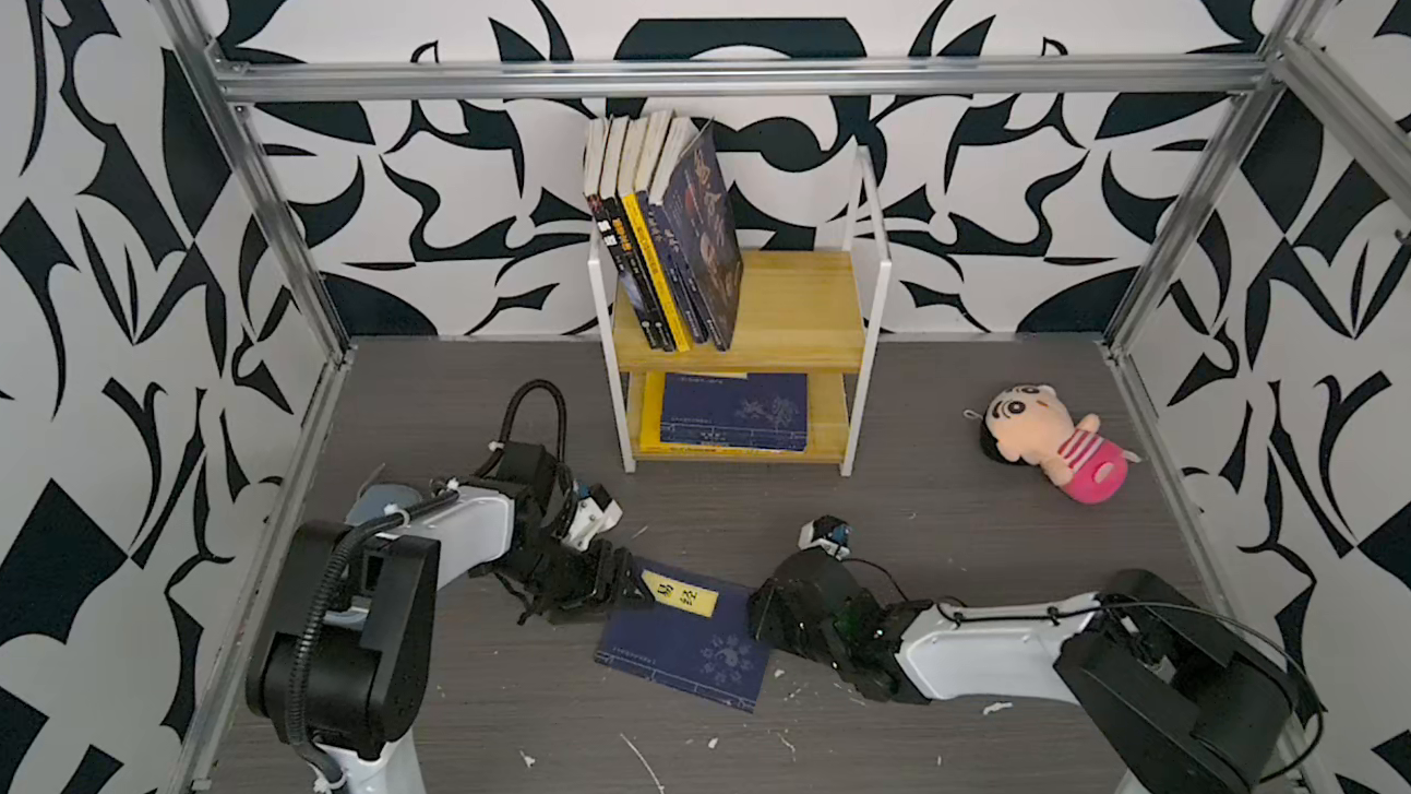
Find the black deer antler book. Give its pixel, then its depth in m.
(643, 279), 0.860 m
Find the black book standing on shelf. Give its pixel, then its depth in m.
(600, 206), 0.798 m
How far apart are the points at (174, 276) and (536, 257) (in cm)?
44.6
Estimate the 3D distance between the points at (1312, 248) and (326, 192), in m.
1.19
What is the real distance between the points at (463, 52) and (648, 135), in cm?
26.9
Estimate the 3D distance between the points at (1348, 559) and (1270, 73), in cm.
54.2
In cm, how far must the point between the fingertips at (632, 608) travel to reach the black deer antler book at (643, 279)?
36.6
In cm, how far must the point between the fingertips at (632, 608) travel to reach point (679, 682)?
9.5
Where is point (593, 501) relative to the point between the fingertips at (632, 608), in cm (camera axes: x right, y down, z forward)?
-4.3, -12.2, -1.3
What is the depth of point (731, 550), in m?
1.01
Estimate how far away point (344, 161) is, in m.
1.05
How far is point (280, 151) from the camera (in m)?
1.03
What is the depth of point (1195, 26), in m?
0.93
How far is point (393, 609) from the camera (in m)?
0.51
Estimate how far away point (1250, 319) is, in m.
1.01
